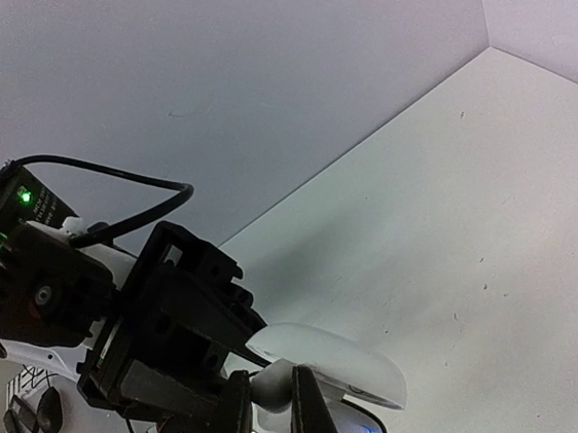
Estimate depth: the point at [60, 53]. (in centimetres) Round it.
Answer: I'd say 32 centimetres.
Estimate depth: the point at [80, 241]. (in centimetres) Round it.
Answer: I'd say 12 centimetres.
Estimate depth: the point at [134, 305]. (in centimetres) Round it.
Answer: I'd say 15 centimetres.
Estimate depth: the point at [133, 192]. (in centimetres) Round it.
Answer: I'd say 46 centimetres.
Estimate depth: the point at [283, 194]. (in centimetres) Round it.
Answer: I'd say 58 centimetres.
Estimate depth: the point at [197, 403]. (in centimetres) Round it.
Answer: I'd say 12 centimetres.
